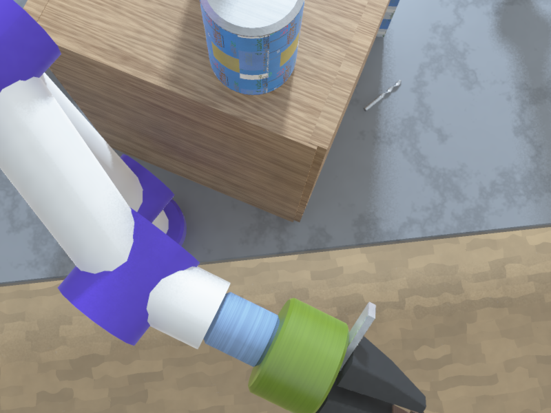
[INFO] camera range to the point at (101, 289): 42.1 centimeters.
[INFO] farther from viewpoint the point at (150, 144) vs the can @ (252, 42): The point at (150, 144).
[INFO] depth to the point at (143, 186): 62.6 centimeters.
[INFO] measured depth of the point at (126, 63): 51.7 centimeters.
